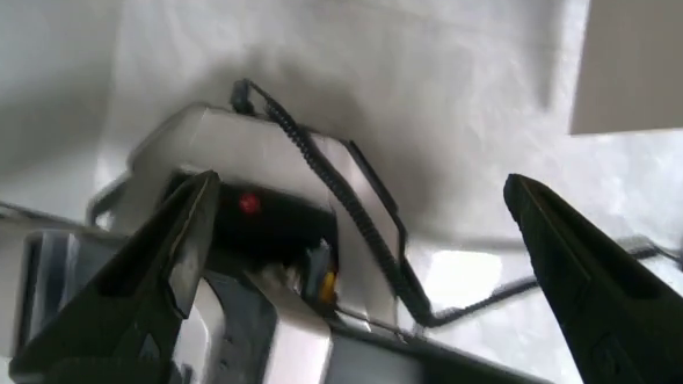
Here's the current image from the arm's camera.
distance from camera to the point at (603,183), in metres?
Approx. 0.698 m.

Distance of the point at (615,58) from camera < 0.8 m? Write 1 for yes and 0 for no.
1

What depth would a depth sensor at the camera report for the point at (527,113), in metres?
Approx. 0.714 m.

For this image, determine the depth of the point at (41,88). I need it in metres.
Approx. 0.691 m.

I want to know how far the point at (233,176) is from the camera. I need it in metres.
Approx. 0.537 m.

depth of the point at (226,158)
I need it in metres.
Approx. 0.538 m.

